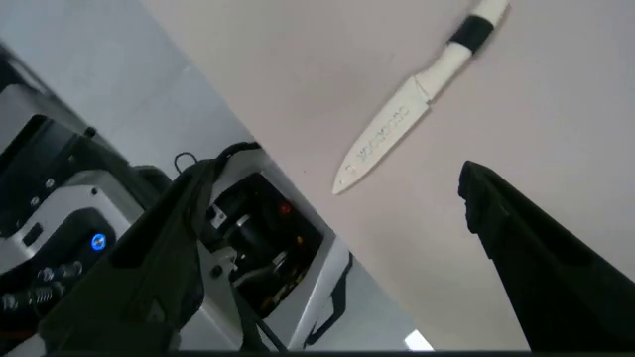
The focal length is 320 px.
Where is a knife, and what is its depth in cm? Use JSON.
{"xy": [400, 114], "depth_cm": 25.5}
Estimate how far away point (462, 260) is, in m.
0.25
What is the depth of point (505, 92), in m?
0.24
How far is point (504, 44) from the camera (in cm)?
24.4
